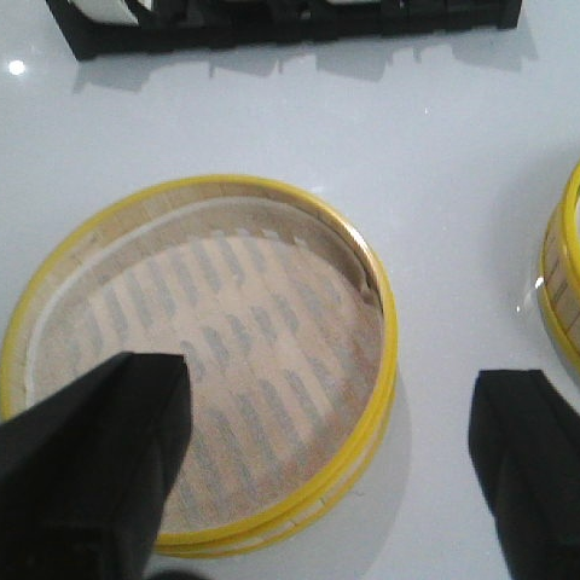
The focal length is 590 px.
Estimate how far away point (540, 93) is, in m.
0.49
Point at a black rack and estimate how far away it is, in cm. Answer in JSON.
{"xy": [187, 23], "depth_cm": 52.9}
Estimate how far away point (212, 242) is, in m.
0.41
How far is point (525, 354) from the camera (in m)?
0.37
